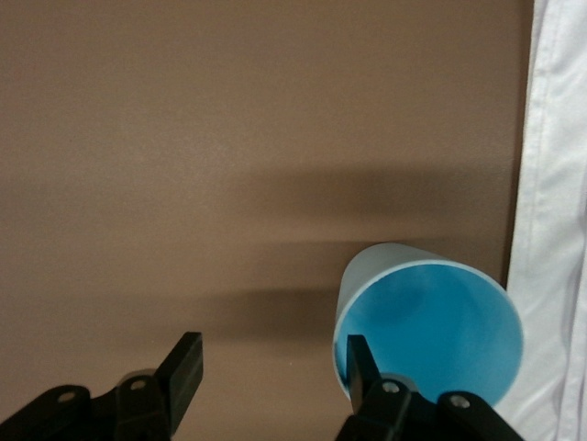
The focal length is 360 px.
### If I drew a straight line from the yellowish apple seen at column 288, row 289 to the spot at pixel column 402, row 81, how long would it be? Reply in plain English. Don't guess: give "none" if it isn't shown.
none

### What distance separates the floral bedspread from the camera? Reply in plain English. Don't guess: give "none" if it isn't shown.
none

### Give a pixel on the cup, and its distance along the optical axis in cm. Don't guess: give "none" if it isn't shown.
column 426, row 326, 21 centimeters

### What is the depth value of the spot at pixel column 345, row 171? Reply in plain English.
It's 22 centimeters away.

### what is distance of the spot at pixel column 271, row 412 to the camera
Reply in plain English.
Depth: 24 centimeters.

